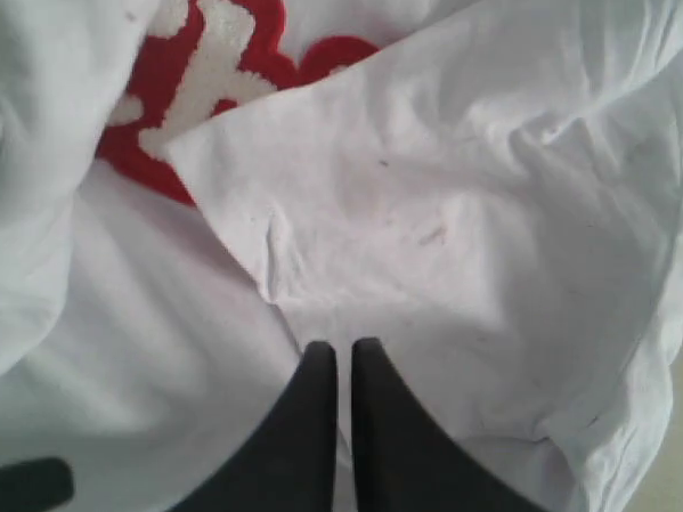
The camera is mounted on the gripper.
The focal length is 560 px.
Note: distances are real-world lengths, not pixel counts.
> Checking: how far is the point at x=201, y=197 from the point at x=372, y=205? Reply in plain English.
The point at x=372, y=205 lies at a distance from the point at x=201, y=197 of about 7 cm.
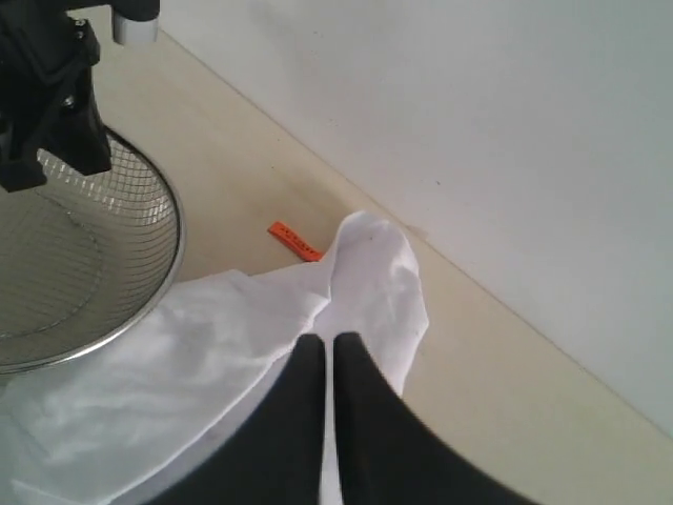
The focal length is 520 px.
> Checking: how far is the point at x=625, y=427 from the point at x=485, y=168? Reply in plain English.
The point at x=485, y=168 lies at a distance from the point at x=625, y=427 of about 26 cm.
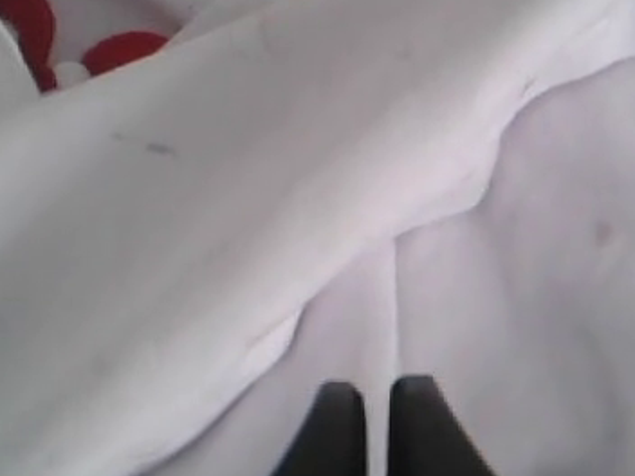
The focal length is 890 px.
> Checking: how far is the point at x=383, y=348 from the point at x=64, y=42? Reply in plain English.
The point at x=64, y=42 lies at a distance from the point at x=383, y=348 of about 13 cm.
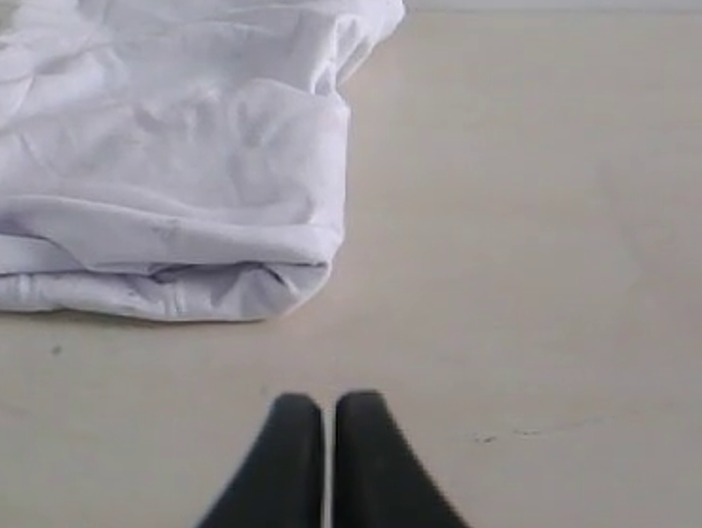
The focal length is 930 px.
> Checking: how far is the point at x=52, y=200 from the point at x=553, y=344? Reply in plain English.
The point at x=553, y=344 lies at a distance from the point at x=52, y=200 of about 23 cm.
